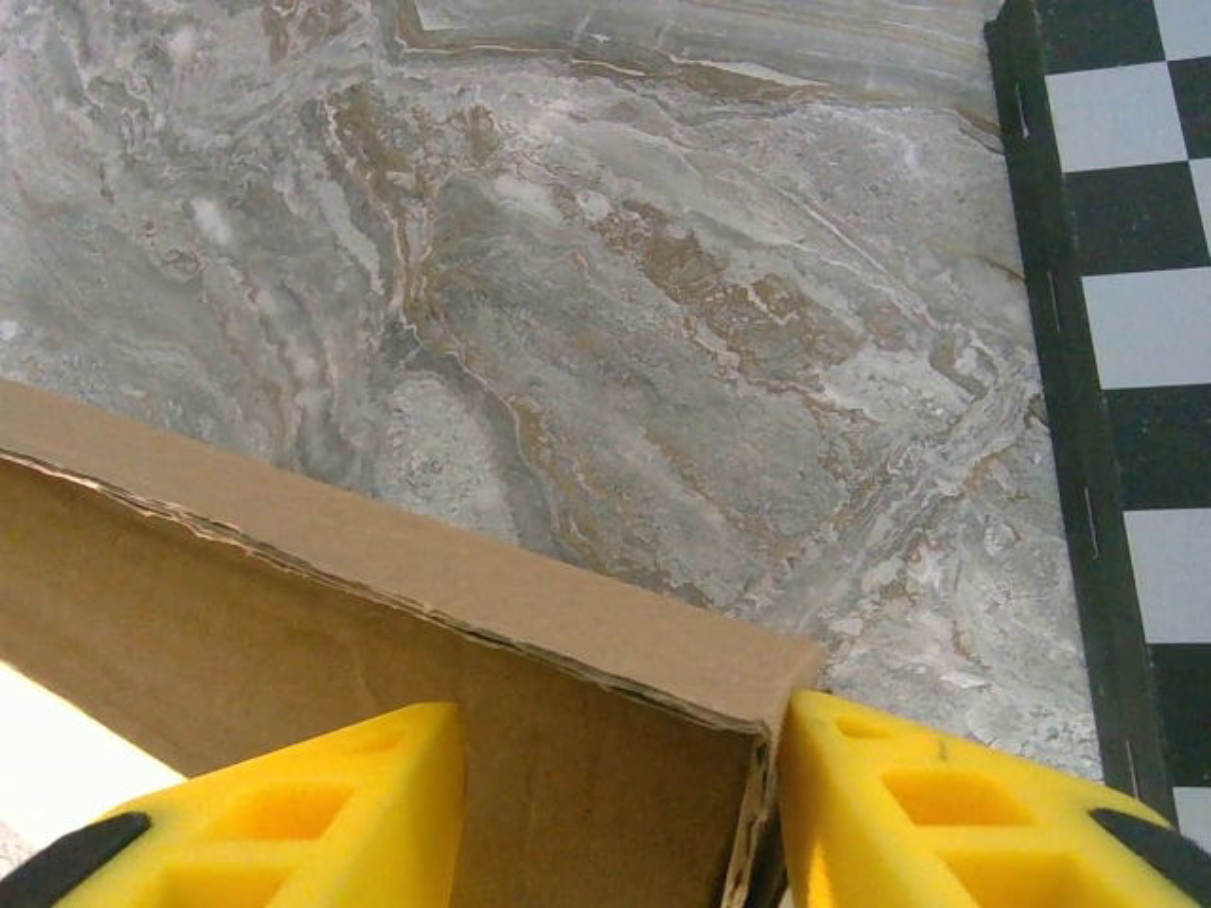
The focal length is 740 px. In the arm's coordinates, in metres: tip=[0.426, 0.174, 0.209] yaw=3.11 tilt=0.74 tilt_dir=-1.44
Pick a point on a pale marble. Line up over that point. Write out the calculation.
Pale marble: pixel (629, 288)
Spot straight below the gripper: (690, 695)
Gap right in the picture ≈ -0.017 m
Gap up in the picture ≈ 0.165 m
Picture right, in the arm's axes = (cos(yaw), sin(yaw)) = (cos(3.11), sin(3.11)) = (-1.000, 0.032)
Picture up, in the arm's axes = (-sin(yaw), cos(yaw)) = (-0.032, -1.000)
Move = gap right × picture right + gap up × picture up = -0.017 × (-1.000, 0.032) + 0.165 × (-0.032, -1.000) = (0.012, -0.166) m
New position = tip + move = (0.426, 0.174) + (0.012, -0.166) = (0.438, 0.008) m
Length of the move = √(0.012² + (-0.166)²) = 0.166 m
Lined up already (within 0.02 m)? 0.166 ≥ 0.02, so no
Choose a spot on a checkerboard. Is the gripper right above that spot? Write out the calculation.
Checkerboard: pixel (1104, 80)
Spot straight below the gripper: (690, 695)
Gap right in the picture ≈ 0.160 m
Gap up in the picture ≈ 0.206 m
Picture right, in the arm's axes = (cos(yaw), sin(yaw)) = (cos(3.11), sin(3.11)) = (-1.000, 0.032)
Picture up, in the arm's axes = (-sin(yaw), cos(yaw)) = (-0.032, -1.000)
Move = gap right × picture right + gap up × picture up = 0.160 × (-1.000, 0.032) + 0.206 × (-0.032, -1.000) = (-0.167, -0.201) m
New position = tip + move = (0.426, 0.174) + (-0.167, -0.201) = (0.259, -0.027) m
Length of the move = √((-0.167)² + (-0.201)²) = 0.261 m
Lined up (within 0.02 m)? 0.261 ≥ 0.02, so no
